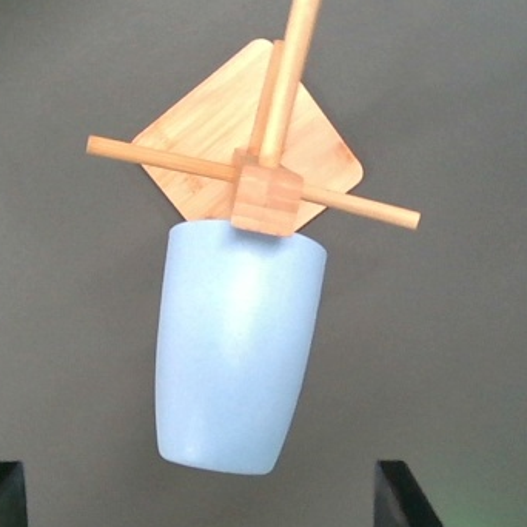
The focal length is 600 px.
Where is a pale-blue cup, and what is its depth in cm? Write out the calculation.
Location: (239, 288)
Opposite edges: (157, 336), (306, 358)
Span in pixels = √((306 − 157)² + (358 − 336)²) = 151 px
Physical span ≈ 7.0 cm
Depth = focal length × physical span ÷ span in pixels = 600 × 7.0 ÷ 151 = 27.8 cm
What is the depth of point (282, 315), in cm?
26.3
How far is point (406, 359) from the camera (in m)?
0.609
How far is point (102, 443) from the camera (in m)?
0.628
